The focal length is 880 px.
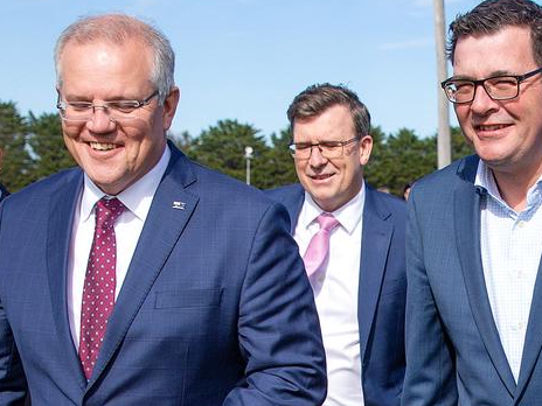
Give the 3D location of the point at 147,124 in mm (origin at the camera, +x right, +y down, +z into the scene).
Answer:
(-364, -233, 2612)

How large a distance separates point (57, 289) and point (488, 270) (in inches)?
53.2

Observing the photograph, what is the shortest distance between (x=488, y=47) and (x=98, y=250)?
135 cm

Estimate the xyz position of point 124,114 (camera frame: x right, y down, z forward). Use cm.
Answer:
(-43, -26, 258)

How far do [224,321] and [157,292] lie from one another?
8.6 inches

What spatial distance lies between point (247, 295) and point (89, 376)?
522mm

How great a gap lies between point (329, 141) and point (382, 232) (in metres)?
0.61

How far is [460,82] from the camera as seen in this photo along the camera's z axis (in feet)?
8.92

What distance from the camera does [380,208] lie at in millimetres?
4617

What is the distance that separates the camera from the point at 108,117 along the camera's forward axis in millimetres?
2561

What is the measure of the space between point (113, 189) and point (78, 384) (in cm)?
60

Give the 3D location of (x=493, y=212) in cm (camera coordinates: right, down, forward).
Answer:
(74, 3, 289)

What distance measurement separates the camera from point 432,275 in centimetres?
292

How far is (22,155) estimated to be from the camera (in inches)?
2229

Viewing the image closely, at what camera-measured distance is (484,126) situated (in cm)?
266

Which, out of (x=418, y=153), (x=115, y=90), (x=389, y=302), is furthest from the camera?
(x=418, y=153)

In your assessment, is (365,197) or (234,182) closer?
(234,182)

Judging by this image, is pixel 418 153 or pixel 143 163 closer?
pixel 143 163

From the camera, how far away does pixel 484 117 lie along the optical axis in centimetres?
266

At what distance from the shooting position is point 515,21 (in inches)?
105

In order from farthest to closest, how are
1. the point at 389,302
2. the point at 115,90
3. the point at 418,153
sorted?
the point at 418,153, the point at 389,302, the point at 115,90

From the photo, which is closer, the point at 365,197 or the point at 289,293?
the point at 289,293

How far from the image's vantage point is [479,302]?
274 centimetres
